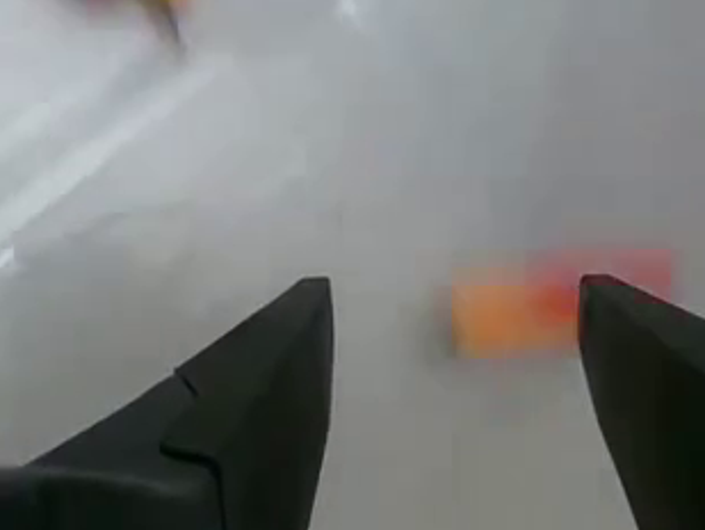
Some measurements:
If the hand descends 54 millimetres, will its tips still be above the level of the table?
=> yes
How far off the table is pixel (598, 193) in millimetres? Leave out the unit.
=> 0
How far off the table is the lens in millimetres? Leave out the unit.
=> 202
